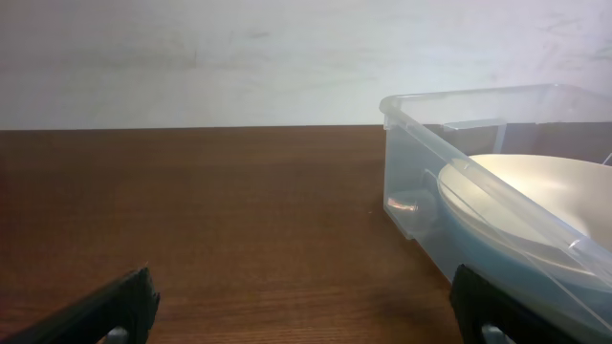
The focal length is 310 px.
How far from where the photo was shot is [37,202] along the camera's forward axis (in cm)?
39.8

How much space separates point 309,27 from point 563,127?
1.338 ft

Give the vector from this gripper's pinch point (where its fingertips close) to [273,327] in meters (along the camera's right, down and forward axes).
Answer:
(-0.028, 0.095, 0.162)

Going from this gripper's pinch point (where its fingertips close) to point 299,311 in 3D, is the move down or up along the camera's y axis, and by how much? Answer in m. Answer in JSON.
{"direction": "down", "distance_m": 0.087}

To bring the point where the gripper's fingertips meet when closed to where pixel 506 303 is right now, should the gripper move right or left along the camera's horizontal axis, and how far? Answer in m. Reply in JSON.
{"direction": "right", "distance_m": 0.047}

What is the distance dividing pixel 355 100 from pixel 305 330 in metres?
0.45

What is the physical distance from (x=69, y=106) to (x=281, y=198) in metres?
0.47

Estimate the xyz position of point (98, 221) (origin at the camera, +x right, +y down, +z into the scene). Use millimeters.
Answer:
(-249, 58, 367)

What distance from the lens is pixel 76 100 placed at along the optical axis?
57.0 cm

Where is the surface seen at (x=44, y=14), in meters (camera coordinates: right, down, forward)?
(-0.424, -0.255, 0.496)

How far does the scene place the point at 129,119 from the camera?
1.946 ft

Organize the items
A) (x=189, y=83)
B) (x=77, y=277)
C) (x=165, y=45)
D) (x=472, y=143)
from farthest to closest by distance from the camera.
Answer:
(x=189, y=83) > (x=165, y=45) > (x=472, y=143) > (x=77, y=277)

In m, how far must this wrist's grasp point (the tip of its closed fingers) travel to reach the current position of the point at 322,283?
0.21

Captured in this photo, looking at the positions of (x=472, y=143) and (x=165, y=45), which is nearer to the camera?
(x=472, y=143)

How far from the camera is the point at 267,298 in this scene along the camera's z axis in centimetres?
28.1

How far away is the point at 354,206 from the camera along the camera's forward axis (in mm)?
399

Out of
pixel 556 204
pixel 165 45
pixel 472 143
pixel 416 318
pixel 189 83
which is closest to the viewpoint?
pixel 416 318

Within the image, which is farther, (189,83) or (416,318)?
(189,83)

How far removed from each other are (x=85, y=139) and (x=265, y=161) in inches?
13.47

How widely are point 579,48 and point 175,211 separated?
75.3 centimetres

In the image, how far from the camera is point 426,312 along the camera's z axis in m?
0.27

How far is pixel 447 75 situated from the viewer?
59.1cm

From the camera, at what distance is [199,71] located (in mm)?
558

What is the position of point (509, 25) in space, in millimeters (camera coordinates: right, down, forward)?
(361, -264, 549)

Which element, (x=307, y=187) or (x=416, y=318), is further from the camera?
(x=307, y=187)

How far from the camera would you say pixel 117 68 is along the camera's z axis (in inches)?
21.49

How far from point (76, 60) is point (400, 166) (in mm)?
571
